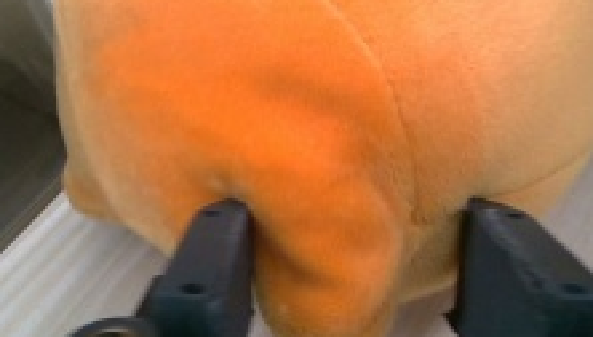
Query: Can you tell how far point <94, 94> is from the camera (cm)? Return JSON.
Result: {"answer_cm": 11.1}
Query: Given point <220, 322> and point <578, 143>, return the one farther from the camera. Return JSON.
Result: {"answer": "point <578, 143>"}
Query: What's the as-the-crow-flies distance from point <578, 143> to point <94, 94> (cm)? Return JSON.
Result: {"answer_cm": 9.4}
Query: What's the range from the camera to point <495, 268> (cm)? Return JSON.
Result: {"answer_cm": 8.5}
